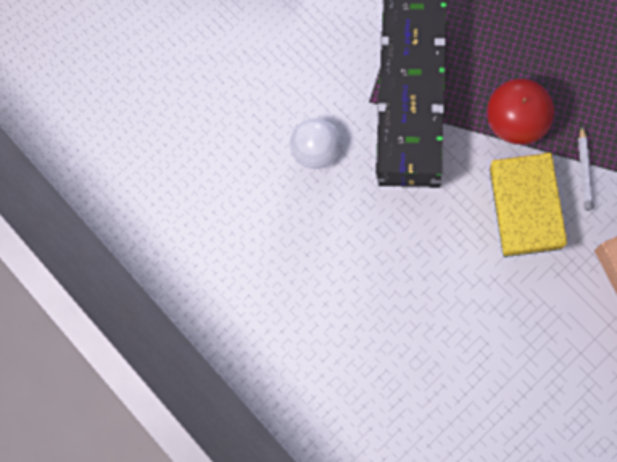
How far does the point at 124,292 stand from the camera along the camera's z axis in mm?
958

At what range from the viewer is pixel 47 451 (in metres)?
1.747

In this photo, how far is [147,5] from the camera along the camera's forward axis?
1.146m

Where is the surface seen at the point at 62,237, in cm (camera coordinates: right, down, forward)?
(-22.5, 0.5, 90.2)

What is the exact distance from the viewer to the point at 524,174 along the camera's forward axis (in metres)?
1.019

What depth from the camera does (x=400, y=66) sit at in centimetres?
102.4

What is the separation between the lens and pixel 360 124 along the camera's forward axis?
3.567 ft

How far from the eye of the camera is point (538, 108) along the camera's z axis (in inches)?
39.35

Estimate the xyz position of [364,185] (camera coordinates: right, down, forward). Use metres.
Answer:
(0.064, -0.051, 1.073)

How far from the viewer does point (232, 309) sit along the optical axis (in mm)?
1065

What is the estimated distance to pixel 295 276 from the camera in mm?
1063
